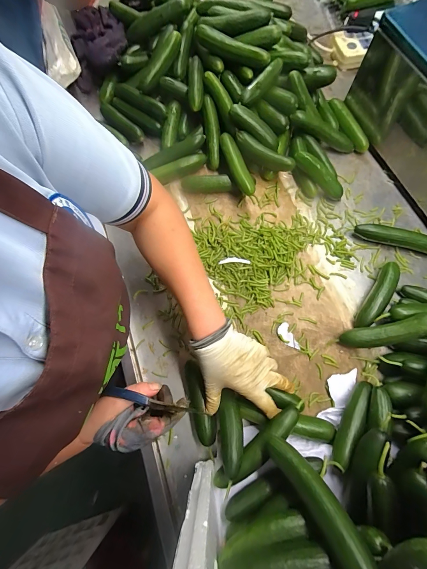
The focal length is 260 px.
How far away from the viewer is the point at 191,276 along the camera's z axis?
1.150 ft

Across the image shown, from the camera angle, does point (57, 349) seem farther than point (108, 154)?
No

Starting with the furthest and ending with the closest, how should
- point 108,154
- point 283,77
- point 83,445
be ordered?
point 283,77 > point 83,445 > point 108,154

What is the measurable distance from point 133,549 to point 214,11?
159.5 centimetres

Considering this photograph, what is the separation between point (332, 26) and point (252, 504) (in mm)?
986

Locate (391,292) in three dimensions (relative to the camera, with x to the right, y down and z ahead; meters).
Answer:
(0.298, 0.015, 0.436)

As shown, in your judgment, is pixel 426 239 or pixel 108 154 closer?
pixel 108 154

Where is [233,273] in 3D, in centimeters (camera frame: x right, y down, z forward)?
(3.7, -2.0, 46.7)

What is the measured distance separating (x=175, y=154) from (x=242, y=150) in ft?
0.439

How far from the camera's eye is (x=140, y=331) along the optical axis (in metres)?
0.450

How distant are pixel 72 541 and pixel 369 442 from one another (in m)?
1.080

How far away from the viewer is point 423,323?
37.1 centimetres

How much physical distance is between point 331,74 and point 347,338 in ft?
1.616

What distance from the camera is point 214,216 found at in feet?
1.682

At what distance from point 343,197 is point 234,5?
0.428m

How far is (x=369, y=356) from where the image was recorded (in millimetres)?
429

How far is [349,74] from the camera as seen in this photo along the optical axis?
615 mm

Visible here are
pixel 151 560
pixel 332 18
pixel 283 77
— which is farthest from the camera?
pixel 151 560

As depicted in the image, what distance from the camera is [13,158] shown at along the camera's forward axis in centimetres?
18.6

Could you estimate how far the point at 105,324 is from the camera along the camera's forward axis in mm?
245

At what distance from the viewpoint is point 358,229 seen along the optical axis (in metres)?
0.471

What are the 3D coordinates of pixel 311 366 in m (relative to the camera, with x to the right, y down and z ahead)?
(0.161, 0.135, 0.427)

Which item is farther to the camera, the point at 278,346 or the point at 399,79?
the point at 399,79
